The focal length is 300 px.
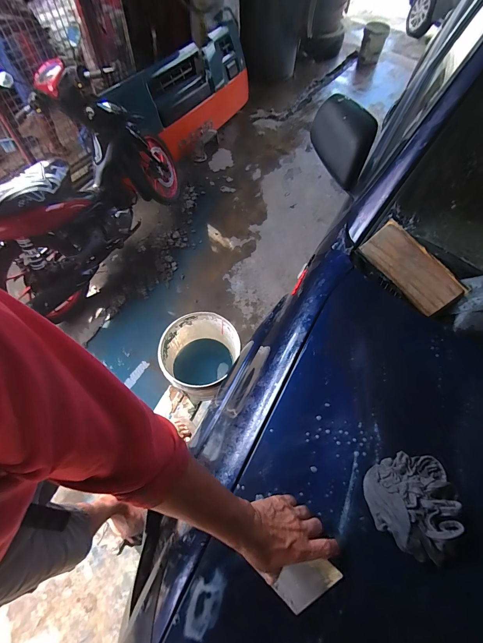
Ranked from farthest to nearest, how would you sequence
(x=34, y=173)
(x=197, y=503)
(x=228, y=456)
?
(x=34, y=173) > (x=228, y=456) > (x=197, y=503)

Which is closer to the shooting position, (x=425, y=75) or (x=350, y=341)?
(x=350, y=341)

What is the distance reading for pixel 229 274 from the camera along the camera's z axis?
95.63 inches

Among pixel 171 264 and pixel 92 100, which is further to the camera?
pixel 171 264

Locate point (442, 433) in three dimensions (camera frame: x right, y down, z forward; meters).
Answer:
(0.373, 0.208, 0.555)

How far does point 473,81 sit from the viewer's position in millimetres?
678

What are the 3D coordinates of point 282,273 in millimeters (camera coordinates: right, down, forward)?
(341, -400, 2480)

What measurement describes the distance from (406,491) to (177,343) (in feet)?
3.356

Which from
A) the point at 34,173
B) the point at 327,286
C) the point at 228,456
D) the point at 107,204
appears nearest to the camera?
the point at 228,456

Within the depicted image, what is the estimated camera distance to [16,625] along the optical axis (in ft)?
4.627

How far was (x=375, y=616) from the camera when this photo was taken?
45.0 centimetres

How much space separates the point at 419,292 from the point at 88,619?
78.45 inches

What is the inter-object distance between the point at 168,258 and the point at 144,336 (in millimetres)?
729

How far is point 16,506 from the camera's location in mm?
298

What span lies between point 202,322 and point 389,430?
0.864m

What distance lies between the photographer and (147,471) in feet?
1.120

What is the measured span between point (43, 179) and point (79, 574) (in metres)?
2.101

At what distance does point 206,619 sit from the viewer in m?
0.488

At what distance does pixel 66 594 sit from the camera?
1.448 metres

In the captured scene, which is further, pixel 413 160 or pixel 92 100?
pixel 92 100

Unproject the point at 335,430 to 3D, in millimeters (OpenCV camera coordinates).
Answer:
(180, 209, 571)

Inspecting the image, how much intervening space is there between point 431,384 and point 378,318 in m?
0.166

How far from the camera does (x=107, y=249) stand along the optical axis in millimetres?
2225
